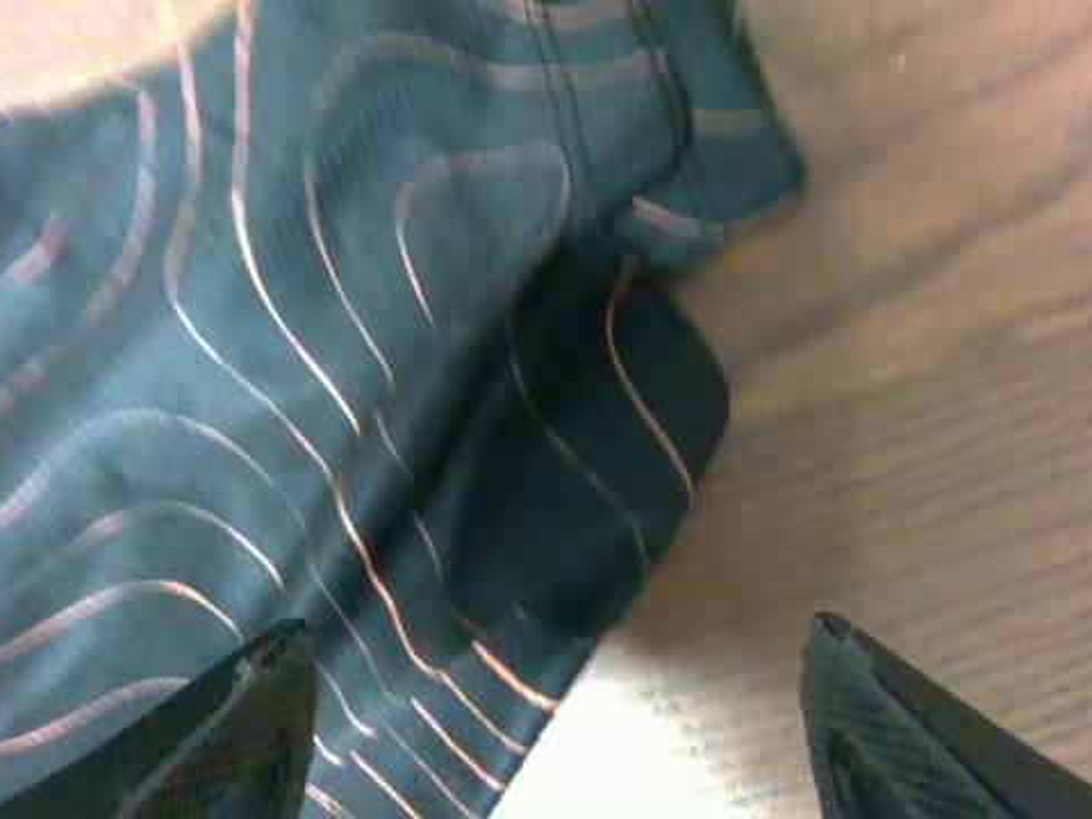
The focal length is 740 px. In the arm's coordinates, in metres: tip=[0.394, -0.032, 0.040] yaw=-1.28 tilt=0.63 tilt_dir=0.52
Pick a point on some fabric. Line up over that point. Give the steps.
Fabric: pixel (274, 367)
Spot straight below the gripper: (593, 634)
Offset right in the image ≈ -0.066 m
Offset up in the image ≈ 0.053 m
Image right, in the arm's axes = (cos(yaw), sin(yaw)) = (cos(-1.28), sin(-1.28)) = (0.287, -0.958)
Image up, in the arm's axes = (-sin(yaw), cos(yaw)) = (0.958, 0.287)
Move = offset right × image right + offset up × image up = -0.066 × (0.287, -0.958) + 0.053 × (0.958, 0.287) = (0.032, 0.078) m
Target = tip + move = (0.394, -0.032) + (0.032, 0.078) = (0.426, 0.046) m
Distance to move = √(0.032² + 0.078²) = 0.084 m
Lined up before the move (within 0.02 m)? 0.084 ≥ 0.02, so no
